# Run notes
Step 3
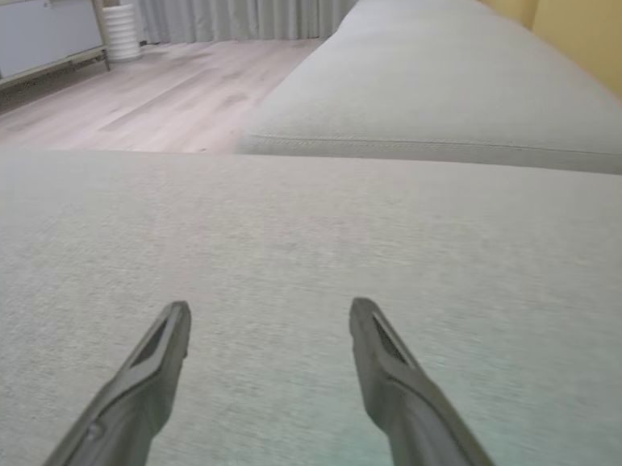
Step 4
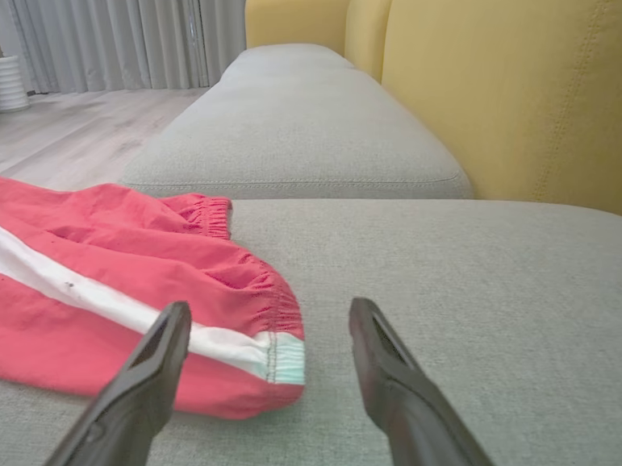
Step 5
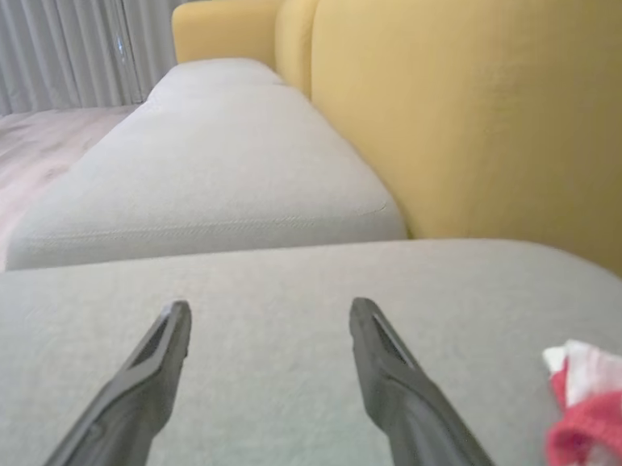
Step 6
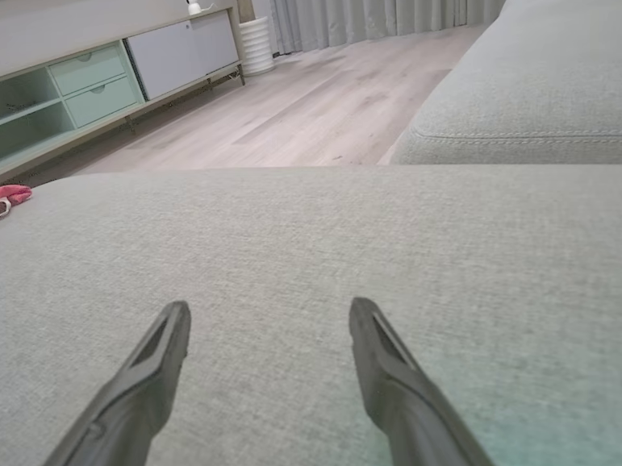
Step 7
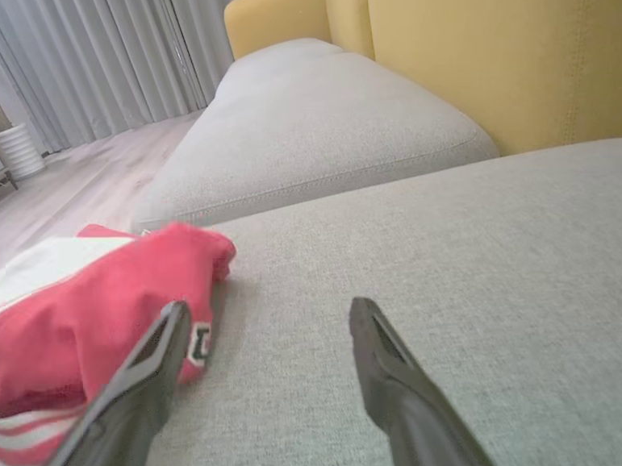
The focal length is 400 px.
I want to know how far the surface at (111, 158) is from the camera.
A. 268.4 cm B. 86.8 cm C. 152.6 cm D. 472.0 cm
A.
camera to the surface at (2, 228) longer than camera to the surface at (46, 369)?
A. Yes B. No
A.
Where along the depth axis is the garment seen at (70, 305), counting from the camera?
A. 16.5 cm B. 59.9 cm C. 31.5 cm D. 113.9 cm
A.
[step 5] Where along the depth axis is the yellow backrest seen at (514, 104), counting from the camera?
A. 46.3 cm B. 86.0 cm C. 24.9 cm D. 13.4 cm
A.
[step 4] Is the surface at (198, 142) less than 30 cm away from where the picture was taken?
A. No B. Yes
A.
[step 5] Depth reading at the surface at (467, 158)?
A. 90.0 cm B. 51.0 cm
B.
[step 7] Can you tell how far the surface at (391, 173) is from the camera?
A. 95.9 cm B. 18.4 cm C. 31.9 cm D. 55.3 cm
D.
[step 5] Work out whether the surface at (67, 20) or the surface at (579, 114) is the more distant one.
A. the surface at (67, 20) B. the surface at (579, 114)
A.
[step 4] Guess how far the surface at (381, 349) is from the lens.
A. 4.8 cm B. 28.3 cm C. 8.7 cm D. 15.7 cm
C.
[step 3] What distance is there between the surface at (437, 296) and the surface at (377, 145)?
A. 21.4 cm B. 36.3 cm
B.
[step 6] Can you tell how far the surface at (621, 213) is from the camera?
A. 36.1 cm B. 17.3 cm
B.
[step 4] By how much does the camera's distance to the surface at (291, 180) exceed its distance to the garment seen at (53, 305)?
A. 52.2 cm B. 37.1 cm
B.
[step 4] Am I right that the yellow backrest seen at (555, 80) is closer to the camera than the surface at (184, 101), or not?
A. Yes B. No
A.
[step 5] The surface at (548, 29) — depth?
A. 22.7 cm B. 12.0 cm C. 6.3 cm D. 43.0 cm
D.
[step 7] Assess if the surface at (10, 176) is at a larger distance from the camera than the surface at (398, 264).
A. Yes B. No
A.
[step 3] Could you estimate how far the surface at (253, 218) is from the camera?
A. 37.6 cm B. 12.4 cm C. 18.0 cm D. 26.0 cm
D.
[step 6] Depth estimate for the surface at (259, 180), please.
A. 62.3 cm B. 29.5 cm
B.
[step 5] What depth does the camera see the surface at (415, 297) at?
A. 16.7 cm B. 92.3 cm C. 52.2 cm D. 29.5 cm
D.
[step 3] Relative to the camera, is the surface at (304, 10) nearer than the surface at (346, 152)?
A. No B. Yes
A.
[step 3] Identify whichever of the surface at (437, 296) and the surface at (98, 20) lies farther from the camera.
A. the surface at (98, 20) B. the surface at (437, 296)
A.
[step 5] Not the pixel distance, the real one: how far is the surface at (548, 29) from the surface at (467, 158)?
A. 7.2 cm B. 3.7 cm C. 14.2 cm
C.
